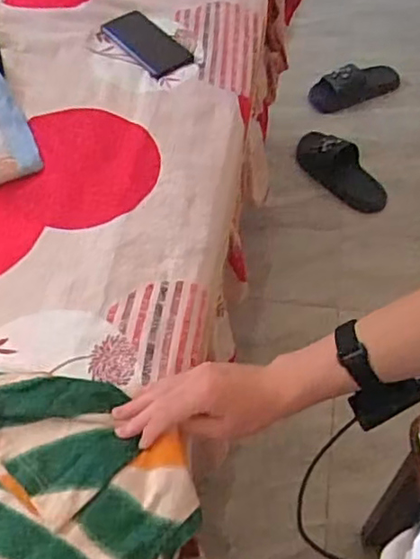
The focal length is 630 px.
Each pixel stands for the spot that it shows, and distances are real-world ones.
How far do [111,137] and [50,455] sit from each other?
0.459m

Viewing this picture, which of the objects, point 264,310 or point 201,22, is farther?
point 264,310

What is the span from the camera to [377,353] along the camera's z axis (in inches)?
23.35

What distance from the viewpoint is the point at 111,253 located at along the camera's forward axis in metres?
0.754

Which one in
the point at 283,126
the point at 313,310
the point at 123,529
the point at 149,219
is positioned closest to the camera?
the point at 123,529

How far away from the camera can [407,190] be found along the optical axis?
1.480 meters

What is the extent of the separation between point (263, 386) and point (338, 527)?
580 mm

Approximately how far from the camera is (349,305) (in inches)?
52.47

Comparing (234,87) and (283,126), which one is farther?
(283,126)

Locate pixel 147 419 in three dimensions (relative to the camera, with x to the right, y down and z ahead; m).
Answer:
(-0.061, 0.136, 0.631)

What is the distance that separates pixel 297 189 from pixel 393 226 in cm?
24.0

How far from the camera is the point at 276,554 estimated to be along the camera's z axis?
1081mm

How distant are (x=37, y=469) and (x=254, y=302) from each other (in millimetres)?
781

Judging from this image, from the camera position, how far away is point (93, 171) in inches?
34.20

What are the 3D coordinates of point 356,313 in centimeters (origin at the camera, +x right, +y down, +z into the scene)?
(31.1, 7.1, 132.8)

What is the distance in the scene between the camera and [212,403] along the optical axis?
610 mm

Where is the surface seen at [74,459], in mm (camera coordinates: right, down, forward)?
(-127, 169, 613)

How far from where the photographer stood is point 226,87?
958 mm

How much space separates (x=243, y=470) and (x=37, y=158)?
2.046 ft

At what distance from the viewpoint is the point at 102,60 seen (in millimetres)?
987

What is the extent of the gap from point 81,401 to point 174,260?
0.674 ft

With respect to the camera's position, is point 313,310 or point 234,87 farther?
point 313,310

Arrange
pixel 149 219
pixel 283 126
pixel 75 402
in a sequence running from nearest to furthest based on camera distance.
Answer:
pixel 75 402 < pixel 149 219 < pixel 283 126
